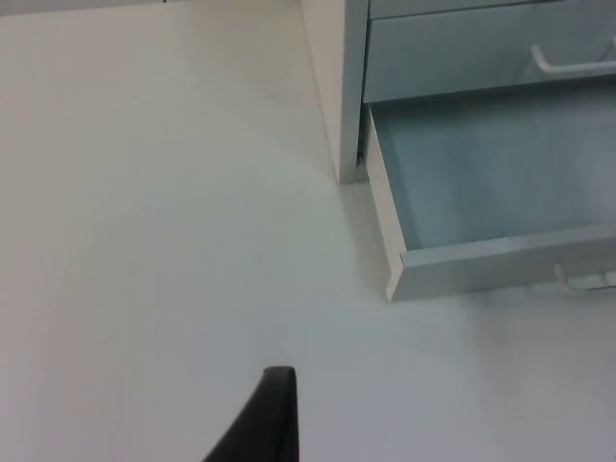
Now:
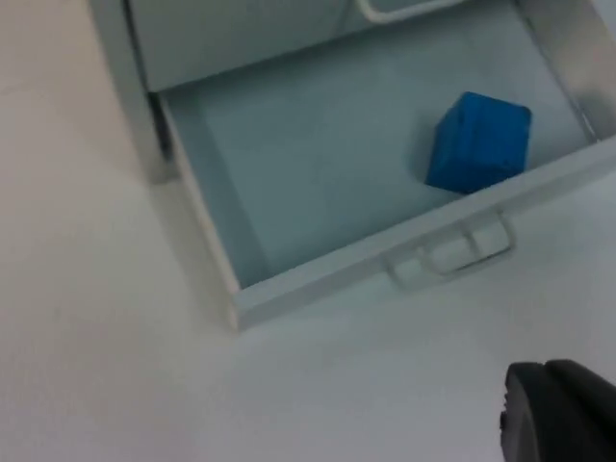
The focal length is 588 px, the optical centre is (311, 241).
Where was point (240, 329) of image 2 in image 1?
[394, 299]
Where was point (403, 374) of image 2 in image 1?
[528, 367]
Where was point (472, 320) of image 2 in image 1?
[598, 338]
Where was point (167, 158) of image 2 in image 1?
[359, 163]
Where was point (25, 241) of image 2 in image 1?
[242, 208]
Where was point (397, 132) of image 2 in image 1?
[551, 174]
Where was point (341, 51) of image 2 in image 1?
[511, 105]
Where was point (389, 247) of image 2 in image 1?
[534, 246]
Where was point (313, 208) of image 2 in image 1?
[468, 220]
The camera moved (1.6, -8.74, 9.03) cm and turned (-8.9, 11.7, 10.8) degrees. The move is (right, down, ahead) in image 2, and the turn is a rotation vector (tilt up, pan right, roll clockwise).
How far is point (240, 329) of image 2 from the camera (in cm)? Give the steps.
Match in image 1: (394, 299)
Lens distortion: small
With the camera's turn undone = (394, 299) rotated by (8.9, -11.7, -10.8) degrees = (274, 202)
Disparity in y = 202 − 329 = -127 px
Pixels from centre = 202 − 241 = -39 px
Depth = (focal length × move down − pixels from centre × move ahead) / disparity = (588 × (-8.74) − (-39) × 9.03) / (-127) = (-5139.12 − (-352.17)) / (-127) = -4786.95 / (-127) = 37.7 cm
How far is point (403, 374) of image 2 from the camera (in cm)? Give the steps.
Match in image 1: (528, 367)
Lens distortion: small
With the camera's turn undone = (528, 367) rotated by (8.9, -11.7, -10.8) degrees = (407, 241)
Disparity in y = 241 − 374 = -133 px
Pixels from centre = 241 − 241 = 0 px
Depth = (focal length × move down − pixels from centre × move ahead) / disparity = (588 × (-8.74) − 0 × 9.03) / (-133) = (-5139.12 − 0) / (-133) = -5139.12 / (-133) = 38.6 cm
